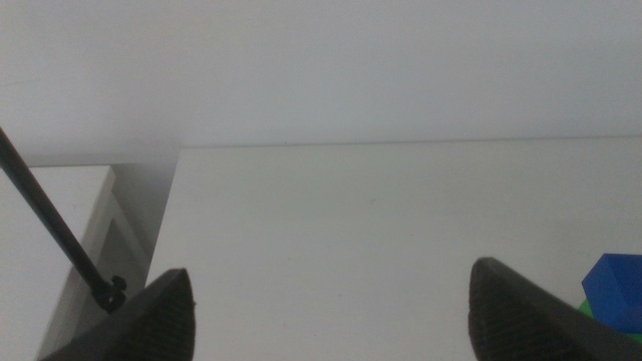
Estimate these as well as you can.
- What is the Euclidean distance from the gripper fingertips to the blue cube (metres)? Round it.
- Approximately 0.36m.
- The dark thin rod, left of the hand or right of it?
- Left.
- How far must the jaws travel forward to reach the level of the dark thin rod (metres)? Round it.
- Approximately 0.32m.
